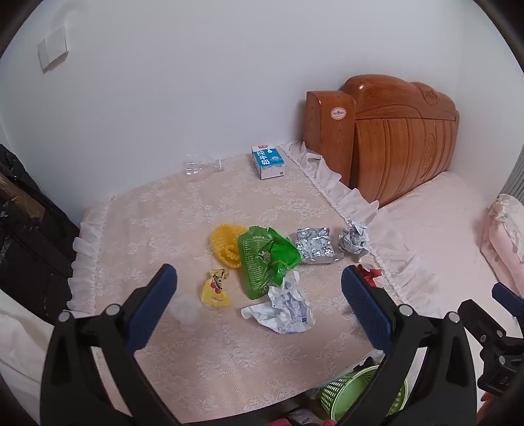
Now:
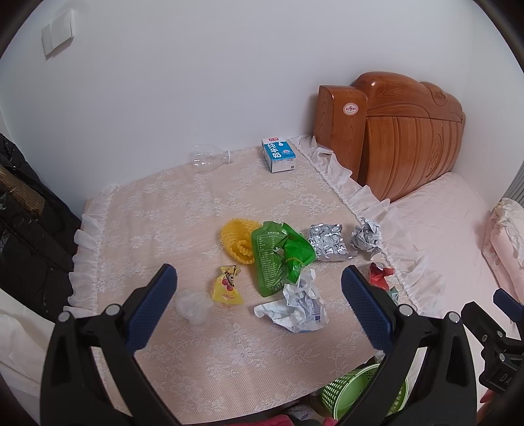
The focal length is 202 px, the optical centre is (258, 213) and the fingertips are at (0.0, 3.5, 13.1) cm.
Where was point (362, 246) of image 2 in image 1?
[349, 248]
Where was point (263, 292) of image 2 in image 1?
[250, 295]
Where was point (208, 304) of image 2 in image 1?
[198, 306]
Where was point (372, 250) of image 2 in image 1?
[359, 252]
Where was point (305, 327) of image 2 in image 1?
[291, 328]
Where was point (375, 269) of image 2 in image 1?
[363, 270]
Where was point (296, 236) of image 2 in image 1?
[282, 240]
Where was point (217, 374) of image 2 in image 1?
[207, 373]
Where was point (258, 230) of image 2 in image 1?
[245, 235]
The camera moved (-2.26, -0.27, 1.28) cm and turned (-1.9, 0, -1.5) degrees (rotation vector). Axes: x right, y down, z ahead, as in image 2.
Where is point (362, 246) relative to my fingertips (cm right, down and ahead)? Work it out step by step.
Match in image 1: (349, 248)
Lens distortion: too large to triangulate
Depth ≈ 30.9 cm
Right of the camera ≈ 17.8 cm
Down from the camera ≈ 5.7 cm
Offset = (right, down, depth) - fingertips = (17.8, 5.7, 30.9) - (0.0, 3.5, 13.1) = (17.8, 2.2, 17.8) cm
Between the fingers? no
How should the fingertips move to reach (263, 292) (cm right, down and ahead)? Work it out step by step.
Match in image 1: (250, 295)
Lens distortion: too large to triangulate
Depth ≈ 29.3 cm
Right of the camera ≈ 0.7 cm
Down from the camera ≈ 12.2 cm
Offset = (right, down, depth) - fingertips = (0.7, 12.2, 29.3) - (0.0, 3.5, 13.1) = (0.7, 8.7, 16.2) cm
Between the fingers? no
